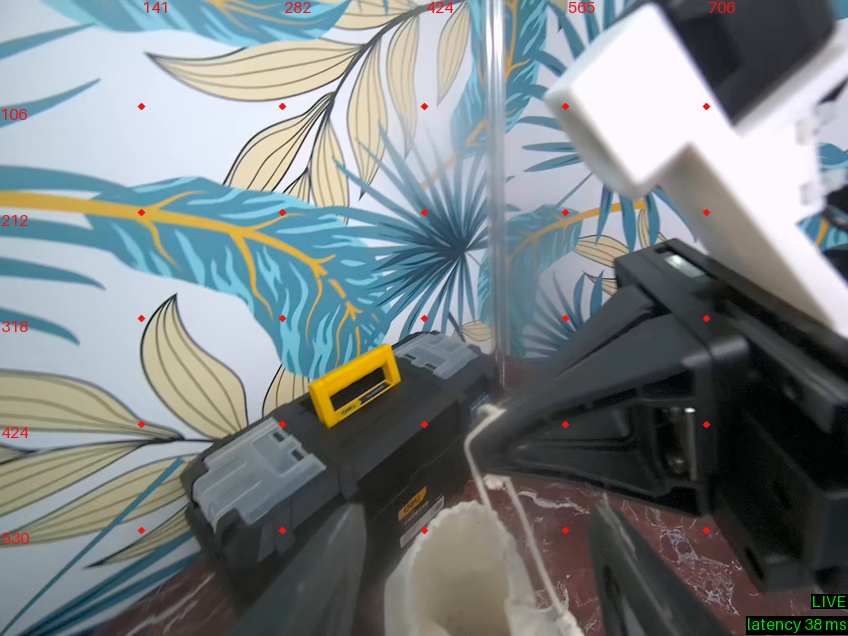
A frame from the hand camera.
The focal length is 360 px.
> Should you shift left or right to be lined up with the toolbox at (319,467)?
Pretty sure it's left.
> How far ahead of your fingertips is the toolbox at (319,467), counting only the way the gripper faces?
That'd be 21.7 cm.
